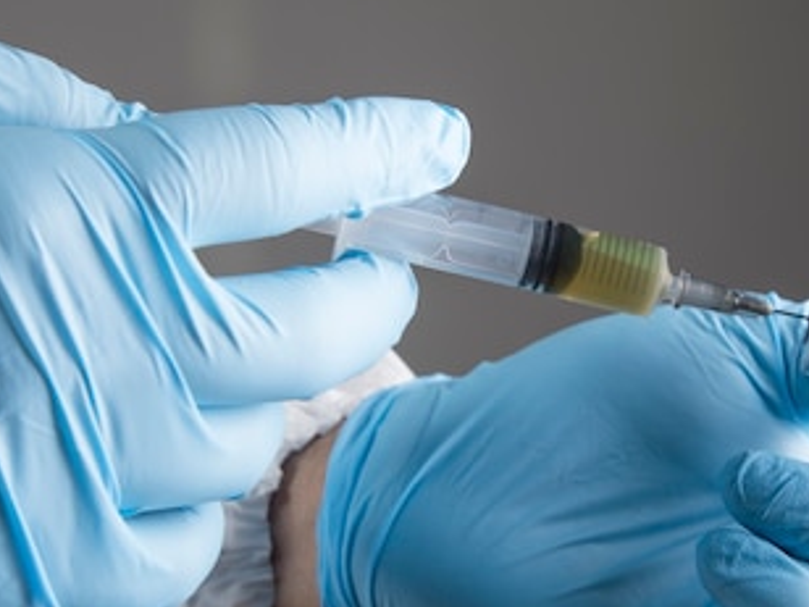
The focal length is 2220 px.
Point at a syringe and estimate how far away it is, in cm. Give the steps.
Location: (537, 253)
Opposite edges: (311, 227), (773, 306)
Span in the image = √((773 − 311)² + (306 − 227)²) = 469 px
Actual span ≈ 9.1 cm
Depth = focal length × actual span / span in the image = 2220 × 9.1 / 469 = 43.1 cm
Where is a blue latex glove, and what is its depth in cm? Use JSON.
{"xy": [705, 539], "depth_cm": 43.4}
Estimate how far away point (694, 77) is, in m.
0.61
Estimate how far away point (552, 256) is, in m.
0.43
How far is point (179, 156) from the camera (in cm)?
41.1
